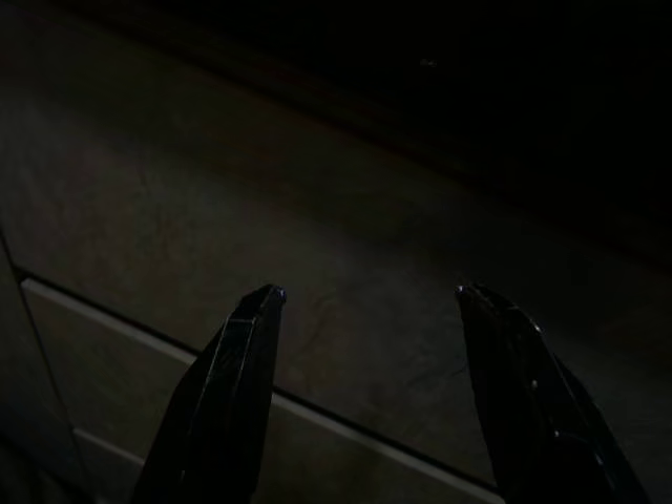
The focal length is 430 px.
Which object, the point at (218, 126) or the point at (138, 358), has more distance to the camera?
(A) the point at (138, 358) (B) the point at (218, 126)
(A) the point at (138, 358)

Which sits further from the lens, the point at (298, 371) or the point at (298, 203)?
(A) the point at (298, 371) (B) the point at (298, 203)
(A) the point at (298, 371)

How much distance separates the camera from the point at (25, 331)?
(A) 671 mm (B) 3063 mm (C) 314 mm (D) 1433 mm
(C) 314 mm

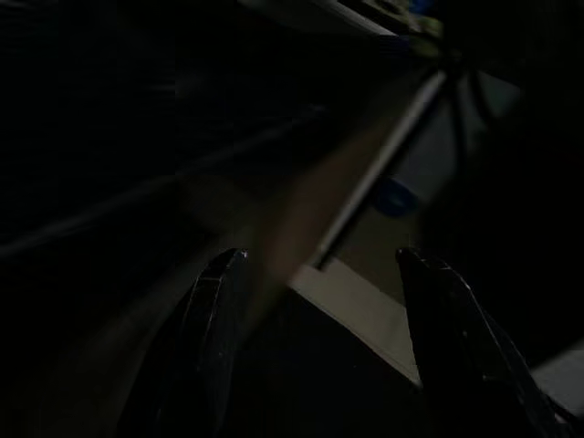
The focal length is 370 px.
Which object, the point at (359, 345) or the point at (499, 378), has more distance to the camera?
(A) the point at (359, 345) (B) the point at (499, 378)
(A) the point at (359, 345)

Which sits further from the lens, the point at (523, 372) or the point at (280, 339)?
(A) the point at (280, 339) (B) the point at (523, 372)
(A) the point at (280, 339)

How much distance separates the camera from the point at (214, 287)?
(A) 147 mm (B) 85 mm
(B) 85 mm

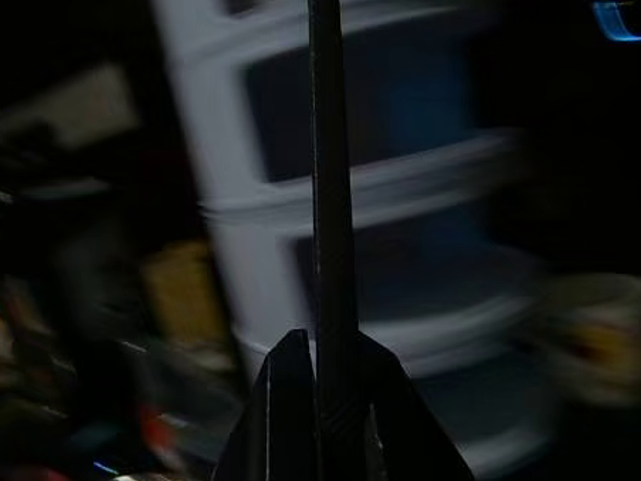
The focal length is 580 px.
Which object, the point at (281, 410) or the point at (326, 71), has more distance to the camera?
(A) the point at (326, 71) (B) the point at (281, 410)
(A) the point at (326, 71)

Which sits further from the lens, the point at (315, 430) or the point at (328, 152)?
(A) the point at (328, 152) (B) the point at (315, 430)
(A) the point at (328, 152)

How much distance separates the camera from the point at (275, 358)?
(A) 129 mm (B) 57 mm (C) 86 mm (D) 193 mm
(C) 86 mm

